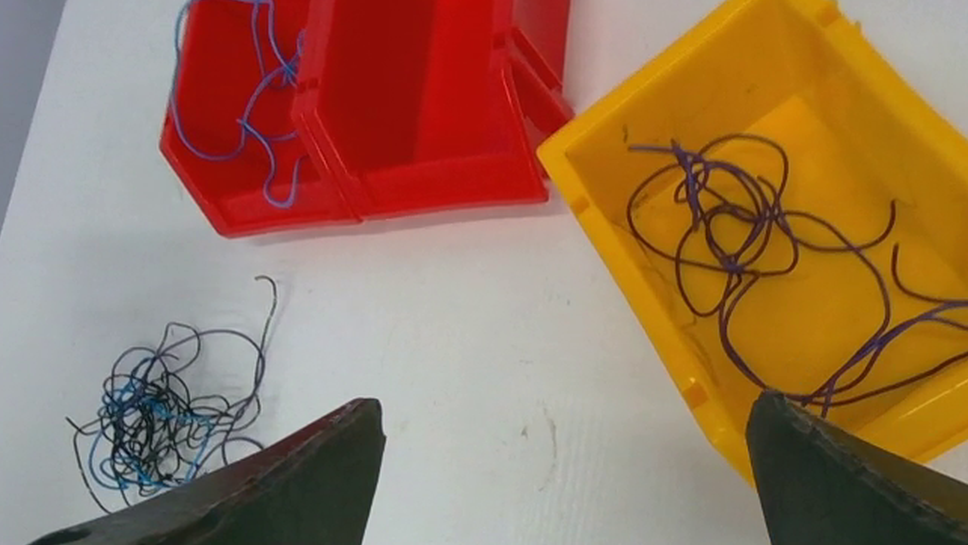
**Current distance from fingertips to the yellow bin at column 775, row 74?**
Approx. 8.3 inches

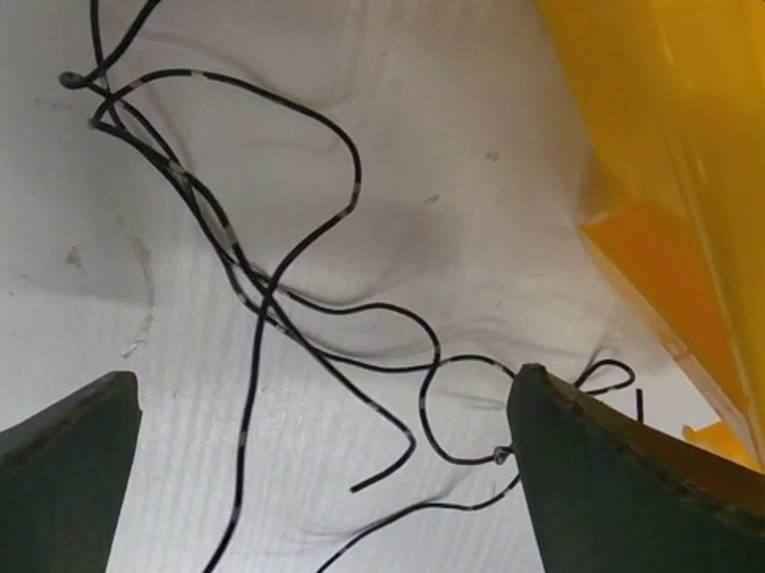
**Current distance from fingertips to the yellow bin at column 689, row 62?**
Approx. 3.8 inches

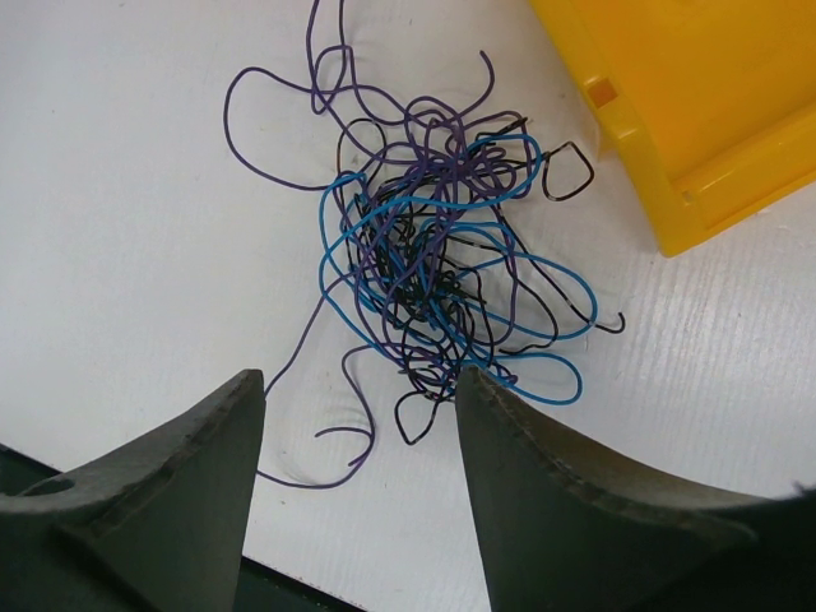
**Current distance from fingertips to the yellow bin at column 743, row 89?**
Approx. 7.8 inches

